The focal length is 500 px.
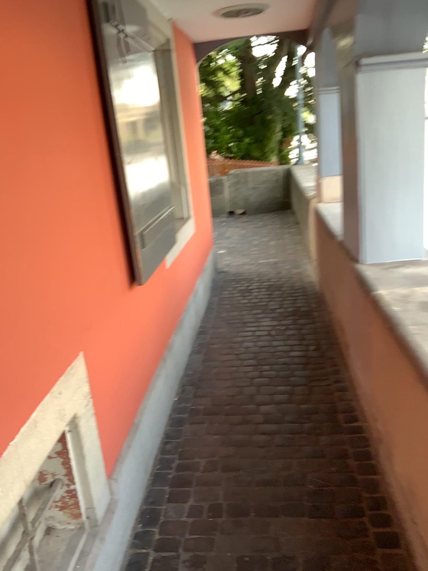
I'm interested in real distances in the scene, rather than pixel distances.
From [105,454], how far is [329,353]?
1.86 metres

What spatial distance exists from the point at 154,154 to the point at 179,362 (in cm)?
127

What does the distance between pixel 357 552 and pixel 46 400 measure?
119cm

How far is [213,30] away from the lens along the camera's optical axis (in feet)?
13.2

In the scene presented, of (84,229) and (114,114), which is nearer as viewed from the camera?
(84,229)

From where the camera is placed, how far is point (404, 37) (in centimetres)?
213

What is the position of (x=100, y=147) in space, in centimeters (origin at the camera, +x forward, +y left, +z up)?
(190, 43, 52)

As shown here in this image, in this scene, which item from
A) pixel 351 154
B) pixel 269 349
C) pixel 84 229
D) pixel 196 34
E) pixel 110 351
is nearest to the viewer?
pixel 84 229

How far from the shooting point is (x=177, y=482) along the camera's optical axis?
84.1 inches

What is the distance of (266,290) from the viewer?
176 inches

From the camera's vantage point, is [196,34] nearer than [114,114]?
No

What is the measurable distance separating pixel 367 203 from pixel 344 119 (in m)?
0.46

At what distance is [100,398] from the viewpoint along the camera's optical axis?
172cm

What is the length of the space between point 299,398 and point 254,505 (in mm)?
846

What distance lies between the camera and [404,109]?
7.47 feet

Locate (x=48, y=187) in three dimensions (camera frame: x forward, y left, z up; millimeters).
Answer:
(1428, 472, 281)

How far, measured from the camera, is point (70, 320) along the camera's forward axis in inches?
59.6

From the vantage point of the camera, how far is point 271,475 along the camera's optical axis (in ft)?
6.96

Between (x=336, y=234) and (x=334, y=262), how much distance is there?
28cm

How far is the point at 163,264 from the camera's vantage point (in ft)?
9.05

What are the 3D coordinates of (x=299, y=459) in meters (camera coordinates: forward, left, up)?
(2.21, -0.38, -0.77)

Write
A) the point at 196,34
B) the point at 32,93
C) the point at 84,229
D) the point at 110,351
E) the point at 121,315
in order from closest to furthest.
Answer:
1. the point at 32,93
2. the point at 84,229
3. the point at 110,351
4. the point at 121,315
5. the point at 196,34

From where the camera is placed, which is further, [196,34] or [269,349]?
[196,34]
